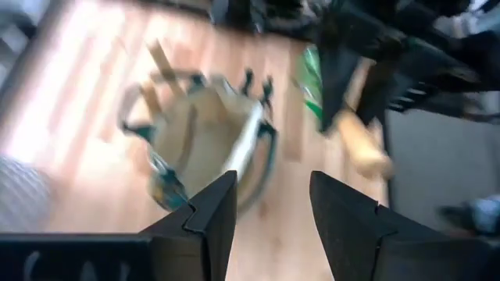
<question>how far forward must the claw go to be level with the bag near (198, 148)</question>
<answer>about 34.3 centimeters</answer>
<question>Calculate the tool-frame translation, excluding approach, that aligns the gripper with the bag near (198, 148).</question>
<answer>11.0 centimeters left and 11.6 centimeters down</answer>
